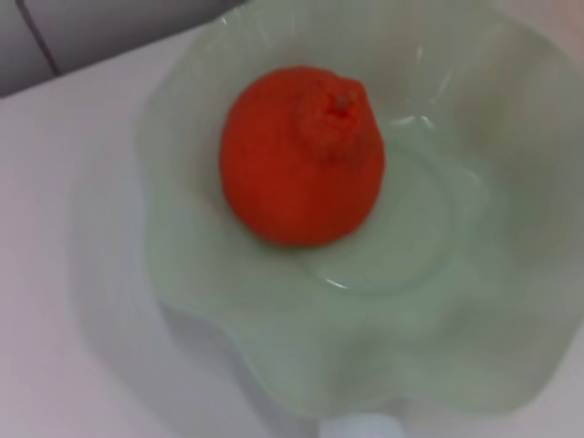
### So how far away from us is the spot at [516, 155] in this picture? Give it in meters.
Approximately 0.280 m.

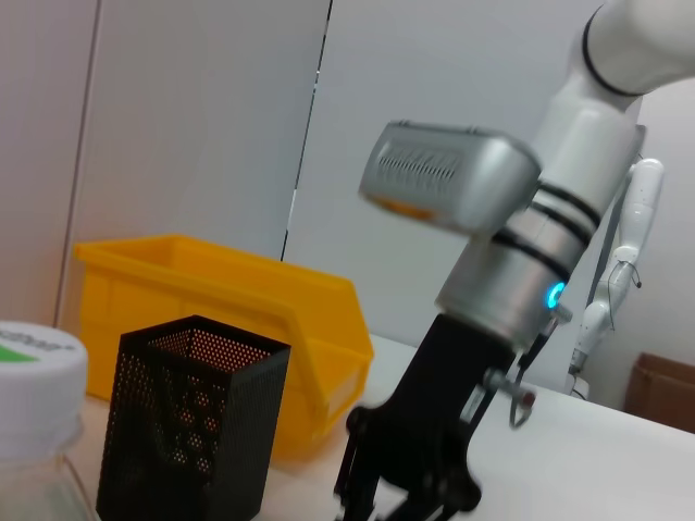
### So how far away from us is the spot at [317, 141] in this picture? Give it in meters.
Approximately 0.907 m.

